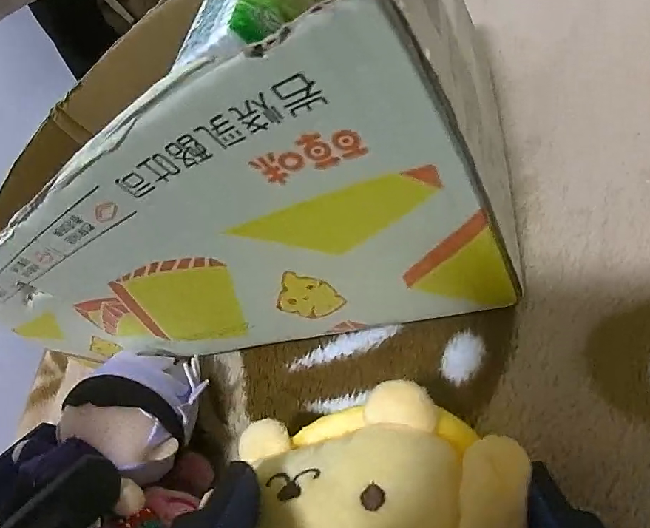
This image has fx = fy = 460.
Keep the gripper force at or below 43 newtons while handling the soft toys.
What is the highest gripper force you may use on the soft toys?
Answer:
43 newtons
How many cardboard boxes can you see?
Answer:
There is one cardboard box.
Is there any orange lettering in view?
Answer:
Yes, there is.
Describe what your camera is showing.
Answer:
A white printed cardboard box with yellow and orange designs sits on a brown and beige fuzzy surface, with a yellow bear plush and a doll with light purple hair in front of it.
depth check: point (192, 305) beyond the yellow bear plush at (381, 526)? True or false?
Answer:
true
